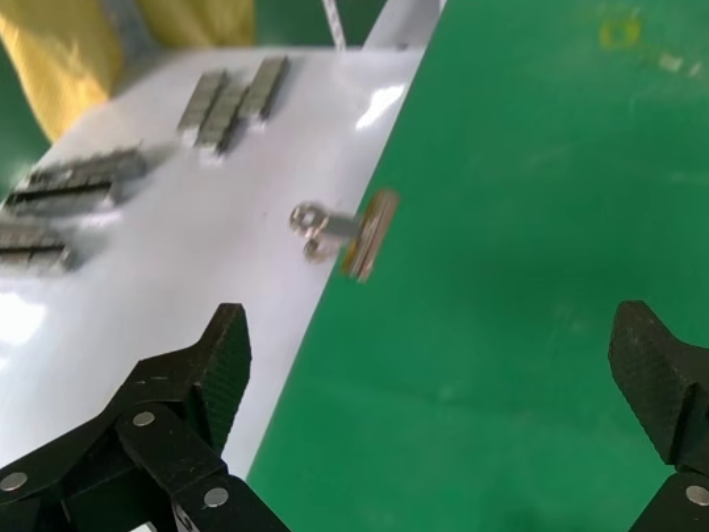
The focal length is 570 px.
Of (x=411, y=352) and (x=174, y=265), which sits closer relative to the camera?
(x=411, y=352)

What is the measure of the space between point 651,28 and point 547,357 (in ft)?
1.13

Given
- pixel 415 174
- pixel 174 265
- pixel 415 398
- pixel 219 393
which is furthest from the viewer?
pixel 174 265

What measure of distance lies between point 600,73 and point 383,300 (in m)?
0.28

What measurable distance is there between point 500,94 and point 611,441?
29.0cm

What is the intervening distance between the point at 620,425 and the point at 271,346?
28.6cm

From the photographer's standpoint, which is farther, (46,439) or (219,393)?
(46,439)

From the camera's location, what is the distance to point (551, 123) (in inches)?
16.61

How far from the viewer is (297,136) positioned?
64.6cm

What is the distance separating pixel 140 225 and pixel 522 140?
15.65 inches

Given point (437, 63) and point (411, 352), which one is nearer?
point (411, 352)

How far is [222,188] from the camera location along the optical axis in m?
0.62

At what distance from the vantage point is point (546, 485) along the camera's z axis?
9.95 inches

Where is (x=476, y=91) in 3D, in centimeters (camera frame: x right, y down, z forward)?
(9.9, -14.0, 45.9)

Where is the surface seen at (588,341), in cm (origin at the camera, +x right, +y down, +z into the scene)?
(12.6, 4.1, 29.9)

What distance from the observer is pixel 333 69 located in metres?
0.71

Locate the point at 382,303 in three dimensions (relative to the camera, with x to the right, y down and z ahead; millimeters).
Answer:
(17, 22, 335)

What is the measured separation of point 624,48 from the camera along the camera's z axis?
0.47m

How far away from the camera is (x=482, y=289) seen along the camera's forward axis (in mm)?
332

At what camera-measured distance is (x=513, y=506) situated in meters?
0.25

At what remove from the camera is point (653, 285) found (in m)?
0.32

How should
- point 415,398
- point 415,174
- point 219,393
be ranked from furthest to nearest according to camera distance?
point 415,174, point 415,398, point 219,393

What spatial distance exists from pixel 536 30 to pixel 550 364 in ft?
1.10
